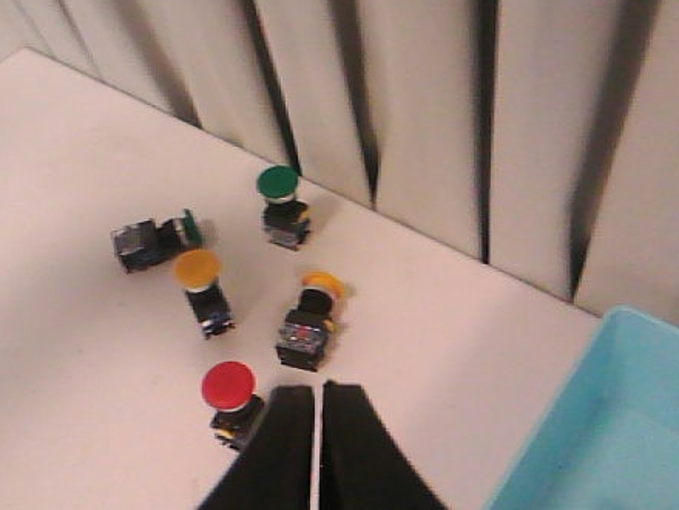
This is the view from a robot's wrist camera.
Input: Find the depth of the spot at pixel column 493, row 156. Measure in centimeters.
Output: 54.9 centimeters
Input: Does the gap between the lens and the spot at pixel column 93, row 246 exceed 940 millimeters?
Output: no
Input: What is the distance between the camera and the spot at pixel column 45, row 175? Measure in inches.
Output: 31.5 inches
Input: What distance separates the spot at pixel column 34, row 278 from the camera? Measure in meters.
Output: 0.709 meters
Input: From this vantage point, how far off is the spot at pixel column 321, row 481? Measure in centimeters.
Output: 10.0 centimeters
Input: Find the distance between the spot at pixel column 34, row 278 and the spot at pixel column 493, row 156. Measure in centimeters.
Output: 43.7 centimeters
